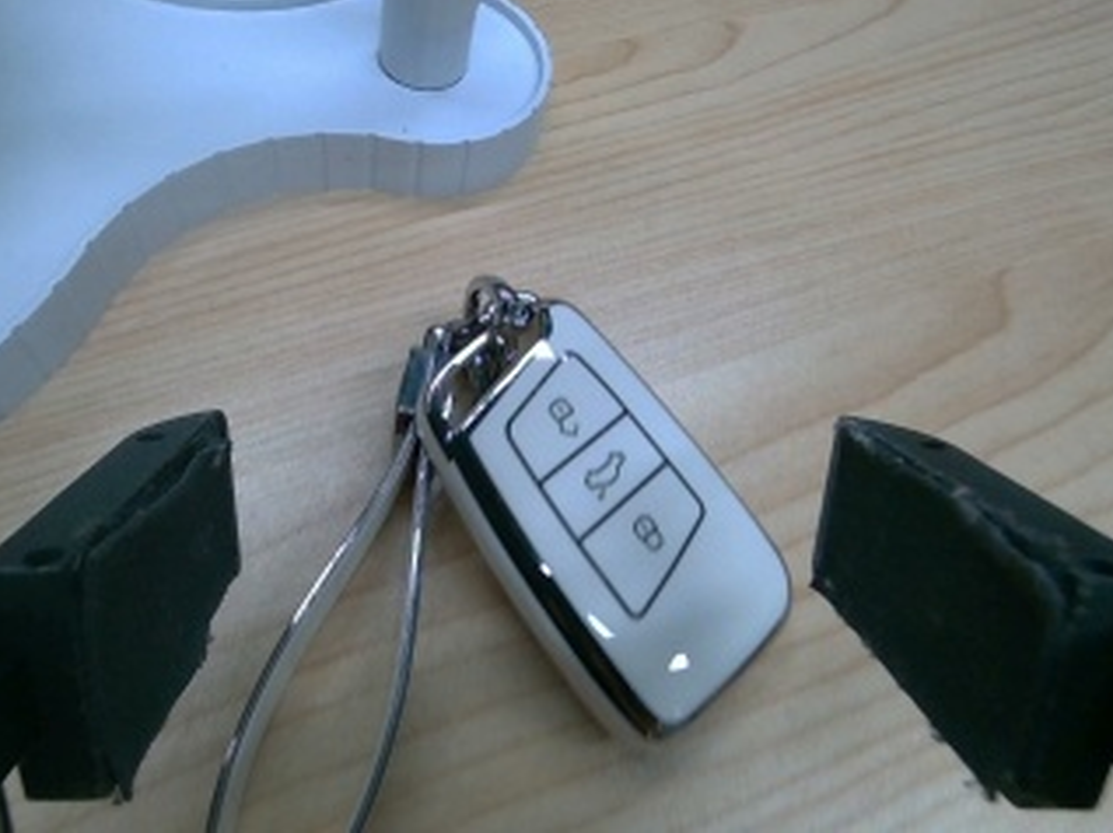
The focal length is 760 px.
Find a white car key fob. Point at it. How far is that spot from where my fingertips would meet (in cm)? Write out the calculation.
Where the fingertips would meet: at (520, 463), depth ≈ 11.4 cm
White car key fob: at (628, 547), depth ≈ 11.4 cm
Forward = object depth − fingertip depth = 11.4 − 11.4 = 0.0 cm
Right of the fingertips ≈ 1.6 cm
Down from the fingertips ≈ 1.3 cm
Total distance = √(forward² + right² + down²) = √(0.0² + 1.6² + 1.3²) = 2.1 cm
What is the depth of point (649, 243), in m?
0.170
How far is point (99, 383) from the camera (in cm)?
13.8
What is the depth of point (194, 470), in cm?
8.3
